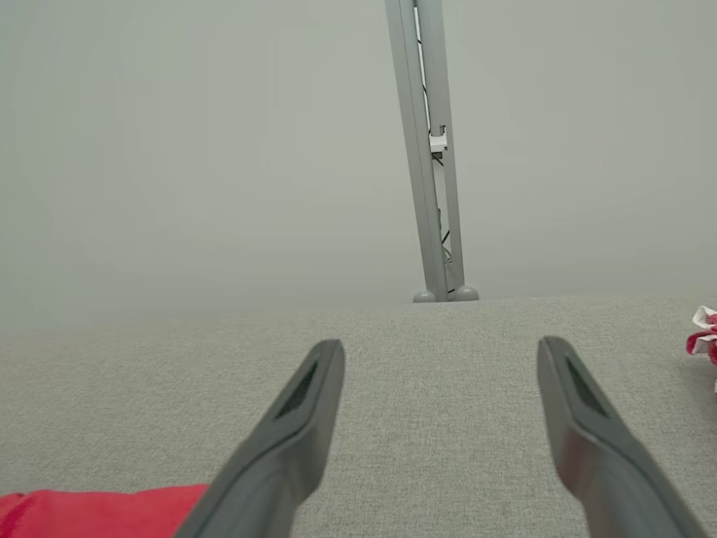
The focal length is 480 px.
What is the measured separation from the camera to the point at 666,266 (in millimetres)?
701

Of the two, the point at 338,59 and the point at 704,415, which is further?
the point at 338,59

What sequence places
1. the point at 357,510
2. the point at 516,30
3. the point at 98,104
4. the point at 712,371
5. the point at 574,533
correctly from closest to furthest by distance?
the point at 574,533, the point at 357,510, the point at 712,371, the point at 516,30, the point at 98,104

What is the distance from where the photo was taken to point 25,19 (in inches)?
31.20

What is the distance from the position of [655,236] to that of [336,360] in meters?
0.752

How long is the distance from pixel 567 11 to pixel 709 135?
10.34 inches

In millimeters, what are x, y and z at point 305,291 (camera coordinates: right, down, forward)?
(-93, 41, 871)

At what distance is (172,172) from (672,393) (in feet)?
2.559

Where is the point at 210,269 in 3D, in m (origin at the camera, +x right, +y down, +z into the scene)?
(-0.258, 0.004, 0.895)

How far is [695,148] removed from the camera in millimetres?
630

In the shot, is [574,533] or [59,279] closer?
[574,533]

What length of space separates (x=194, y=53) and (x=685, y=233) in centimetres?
77.6

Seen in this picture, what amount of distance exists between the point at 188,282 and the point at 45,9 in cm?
44.6

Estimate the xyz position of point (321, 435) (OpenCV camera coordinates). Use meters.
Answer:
(-0.007, 0.030, 0.086)

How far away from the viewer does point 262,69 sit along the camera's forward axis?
2.424ft

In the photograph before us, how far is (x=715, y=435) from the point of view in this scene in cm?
25.9

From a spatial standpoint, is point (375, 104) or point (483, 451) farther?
point (375, 104)

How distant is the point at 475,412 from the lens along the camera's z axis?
319 mm

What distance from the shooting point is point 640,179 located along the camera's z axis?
0.664m

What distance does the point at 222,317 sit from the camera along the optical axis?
56.9 centimetres

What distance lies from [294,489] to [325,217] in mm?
737

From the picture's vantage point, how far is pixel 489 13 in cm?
64.0

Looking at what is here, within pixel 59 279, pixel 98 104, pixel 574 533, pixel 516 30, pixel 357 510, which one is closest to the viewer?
pixel 574 533
